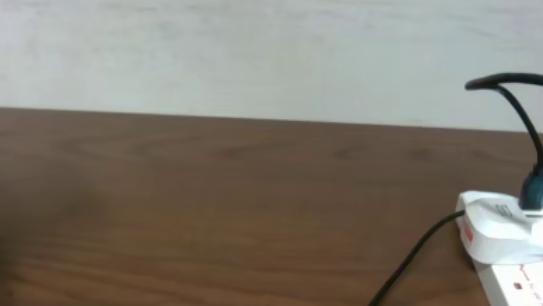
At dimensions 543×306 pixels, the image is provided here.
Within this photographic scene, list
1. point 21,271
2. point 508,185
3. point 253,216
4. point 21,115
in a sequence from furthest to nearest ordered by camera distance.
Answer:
point 21,115
point 508,185
point 253,216
point 21,271

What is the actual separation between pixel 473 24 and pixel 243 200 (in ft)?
1.116

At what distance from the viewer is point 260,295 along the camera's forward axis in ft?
1.077

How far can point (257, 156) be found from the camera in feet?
1.714

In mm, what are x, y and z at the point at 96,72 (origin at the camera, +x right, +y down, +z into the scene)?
(-225, -103, 615)

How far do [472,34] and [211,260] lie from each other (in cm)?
40.2

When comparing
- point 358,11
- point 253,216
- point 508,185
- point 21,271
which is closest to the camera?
point 21,271

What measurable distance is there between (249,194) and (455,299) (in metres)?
0.217

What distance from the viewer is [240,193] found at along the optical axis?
1.492ft

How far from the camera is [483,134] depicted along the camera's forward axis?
22.32 inches

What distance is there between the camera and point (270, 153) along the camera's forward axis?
0.529 metres

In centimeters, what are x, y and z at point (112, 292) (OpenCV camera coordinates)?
(-11.6, 10.3, 33.7)

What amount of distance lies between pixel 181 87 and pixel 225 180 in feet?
0.607

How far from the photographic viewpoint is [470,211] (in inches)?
13.45

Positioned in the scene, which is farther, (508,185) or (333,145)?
(333,145)

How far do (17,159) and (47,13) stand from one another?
188 millimetres

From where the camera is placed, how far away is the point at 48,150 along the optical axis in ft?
1.782

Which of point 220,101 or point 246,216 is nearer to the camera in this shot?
point 246,216

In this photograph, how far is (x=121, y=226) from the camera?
409mm

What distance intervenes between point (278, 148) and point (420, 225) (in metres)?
0.204

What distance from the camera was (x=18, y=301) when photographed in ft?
1.089

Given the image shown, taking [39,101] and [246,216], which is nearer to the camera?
[246,216]

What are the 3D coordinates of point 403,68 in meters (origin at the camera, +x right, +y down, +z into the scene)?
(0.164, -0.104, 0.561)
